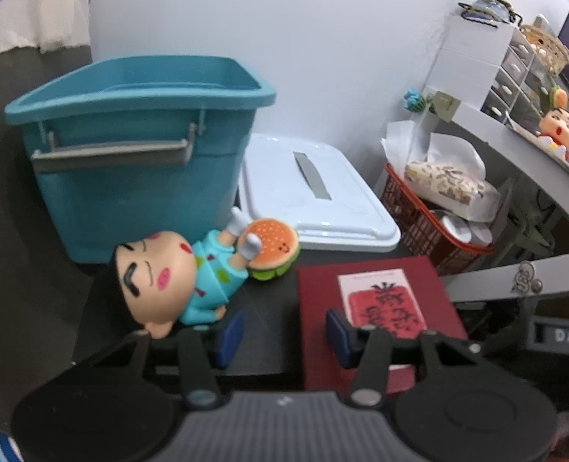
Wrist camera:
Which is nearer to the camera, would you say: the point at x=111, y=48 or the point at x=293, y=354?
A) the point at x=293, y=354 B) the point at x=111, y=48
A) the point at x=293, y=354
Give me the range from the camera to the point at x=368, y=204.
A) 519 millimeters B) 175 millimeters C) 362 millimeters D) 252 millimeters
C) 362 millimeters
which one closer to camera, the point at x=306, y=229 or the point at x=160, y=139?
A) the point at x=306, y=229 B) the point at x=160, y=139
B) the point at x=160, y=139
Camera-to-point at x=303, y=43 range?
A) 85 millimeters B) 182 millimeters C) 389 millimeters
C) 389 millimeters
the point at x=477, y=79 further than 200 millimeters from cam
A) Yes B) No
A) Yes
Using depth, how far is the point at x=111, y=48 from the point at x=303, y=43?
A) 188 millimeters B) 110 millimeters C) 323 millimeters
C) 323 millimeters
